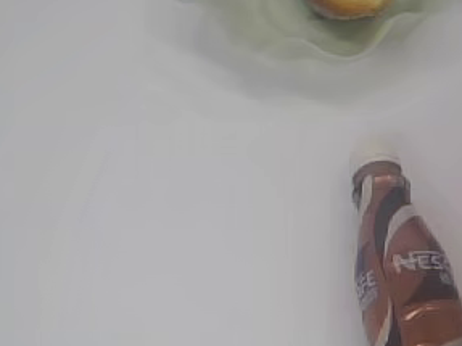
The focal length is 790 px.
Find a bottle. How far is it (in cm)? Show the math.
Pixel: (414, 321)
Opposite edges: (356, 284), (447, 260)
Span in pixels = sqrt((447 - 356)^2 + (284 - 260)^2) = 94 px
Actual span ≈ 5.3 cm
Depth = focal length * actual span / span in pixels = 790 * 5.3 / 94 = 44.5 cm
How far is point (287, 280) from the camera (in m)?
0.505
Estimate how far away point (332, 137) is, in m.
0.556
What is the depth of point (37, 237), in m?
0.527
